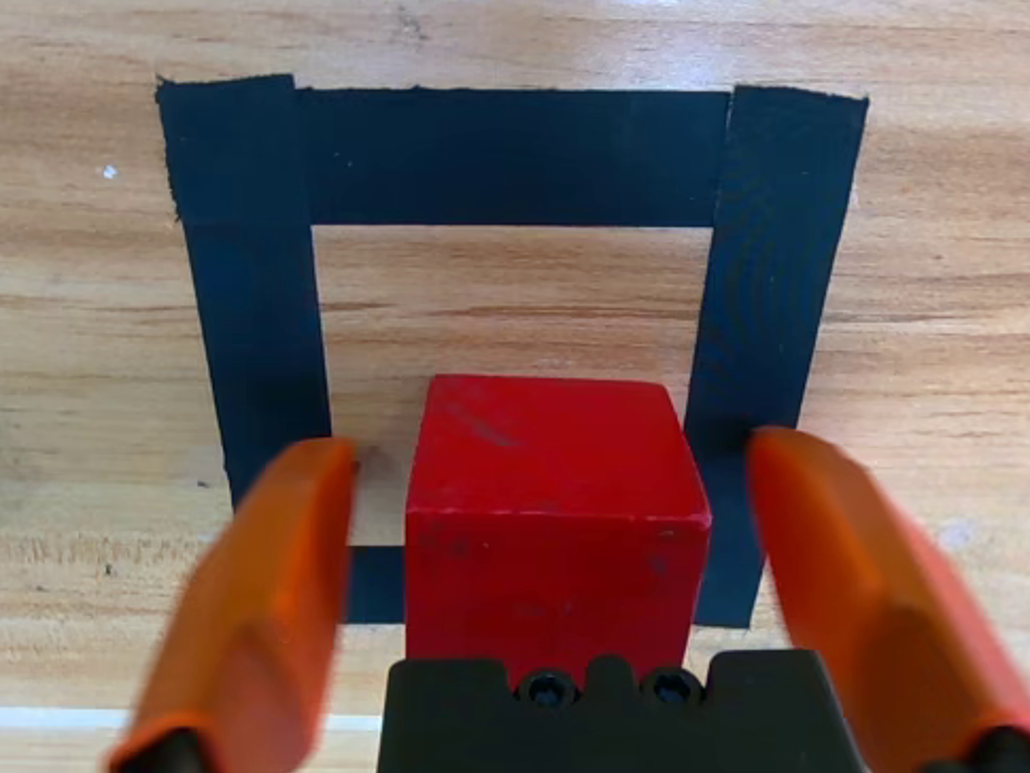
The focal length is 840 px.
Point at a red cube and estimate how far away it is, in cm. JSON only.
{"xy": [553, 497], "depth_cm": 11.0}
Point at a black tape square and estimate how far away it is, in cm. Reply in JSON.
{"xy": [515, 153], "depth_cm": 12.4}
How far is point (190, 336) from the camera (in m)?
0.138
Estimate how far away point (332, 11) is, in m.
0.114
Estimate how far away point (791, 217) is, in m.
0.128
